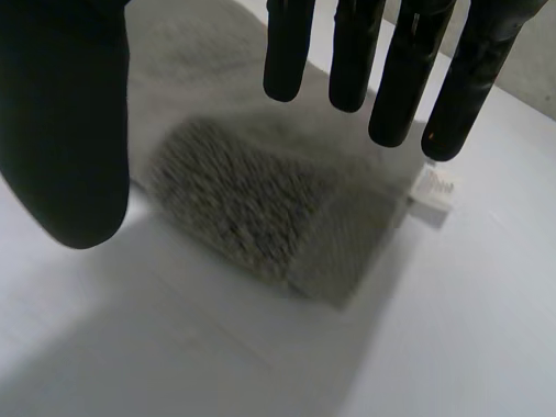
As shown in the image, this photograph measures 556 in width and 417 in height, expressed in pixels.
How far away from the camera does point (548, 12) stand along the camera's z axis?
1.610 feet

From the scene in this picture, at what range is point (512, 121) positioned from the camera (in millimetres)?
474

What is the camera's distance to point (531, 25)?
0.503 metres

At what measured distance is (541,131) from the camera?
479 millimetres

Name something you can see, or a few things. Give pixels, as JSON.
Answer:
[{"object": "small white label", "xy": [436, 188]}]

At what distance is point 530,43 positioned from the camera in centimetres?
51.1

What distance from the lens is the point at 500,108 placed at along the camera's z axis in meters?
0.489

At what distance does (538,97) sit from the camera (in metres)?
0.529
